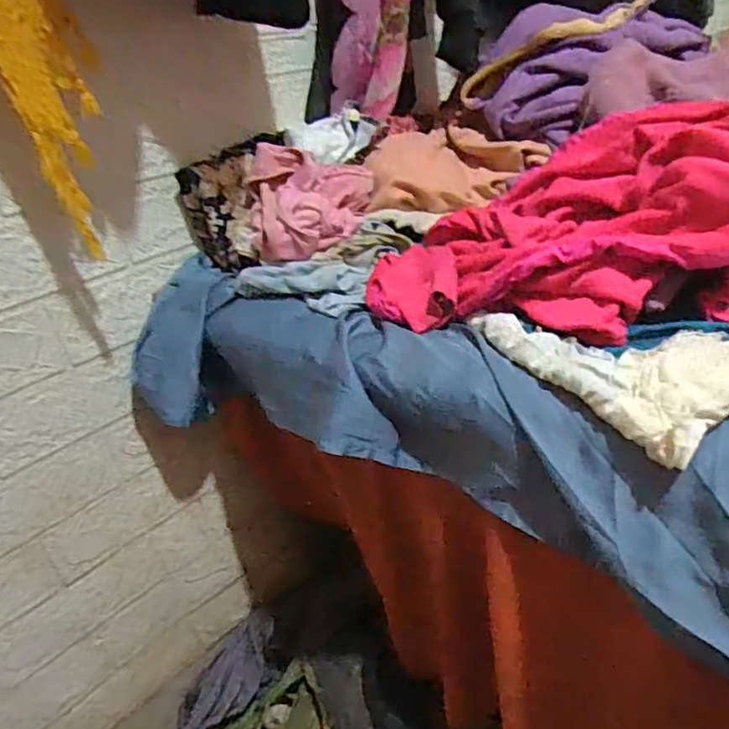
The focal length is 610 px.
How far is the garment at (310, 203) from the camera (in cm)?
66.7
